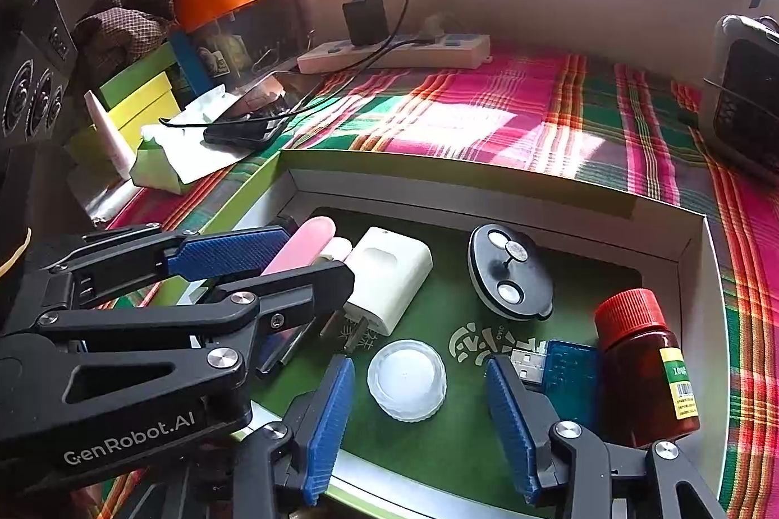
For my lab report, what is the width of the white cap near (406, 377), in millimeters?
Roughly 28 millimeters

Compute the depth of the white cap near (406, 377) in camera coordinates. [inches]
Roughly 4.6 inches

